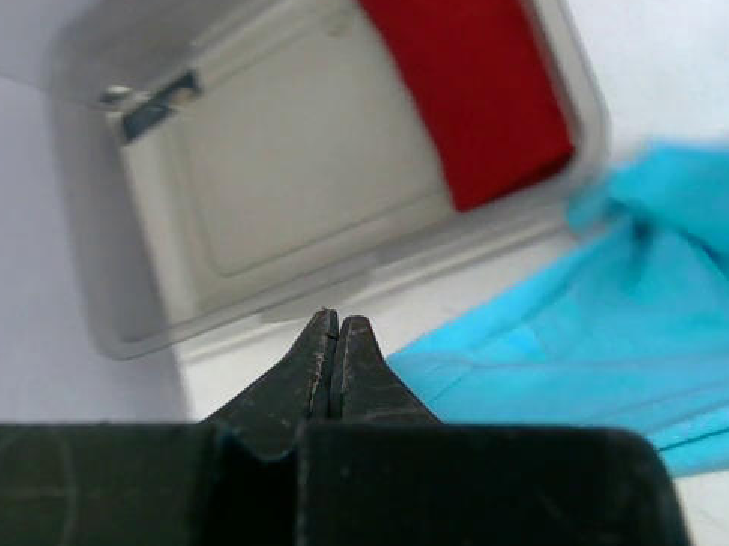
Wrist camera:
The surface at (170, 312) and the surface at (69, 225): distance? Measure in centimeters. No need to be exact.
roughly 13 centimeters
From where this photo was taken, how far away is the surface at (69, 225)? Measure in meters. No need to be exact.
roughly 0.56 meters
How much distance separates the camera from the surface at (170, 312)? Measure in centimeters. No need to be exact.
roughly 56 centimeters
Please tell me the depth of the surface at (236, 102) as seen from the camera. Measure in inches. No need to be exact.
roughly 22 inches
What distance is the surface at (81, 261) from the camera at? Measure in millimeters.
roughly 499 millimeters
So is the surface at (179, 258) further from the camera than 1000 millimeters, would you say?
no
